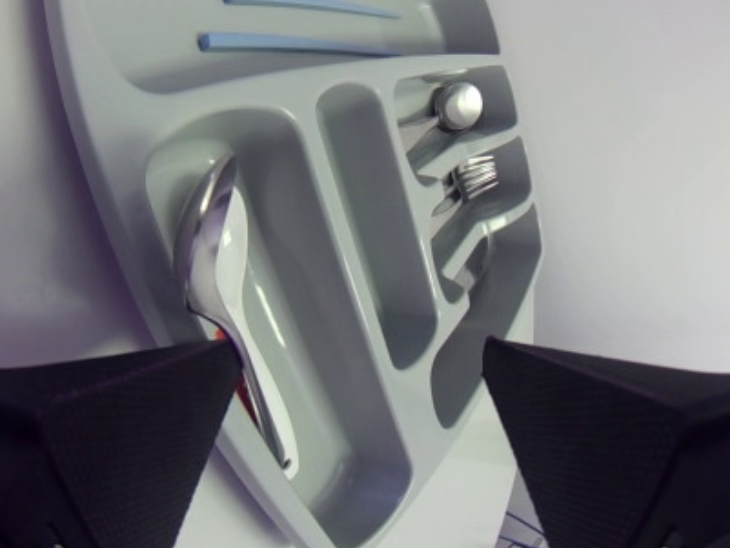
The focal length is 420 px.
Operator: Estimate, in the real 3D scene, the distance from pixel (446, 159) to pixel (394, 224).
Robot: 11 centimetres.
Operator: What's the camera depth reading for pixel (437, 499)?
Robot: 31 centimetres.
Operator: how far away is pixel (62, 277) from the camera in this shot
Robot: 10 centimetres.
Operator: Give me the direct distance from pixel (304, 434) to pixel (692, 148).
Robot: 63 centimetres.
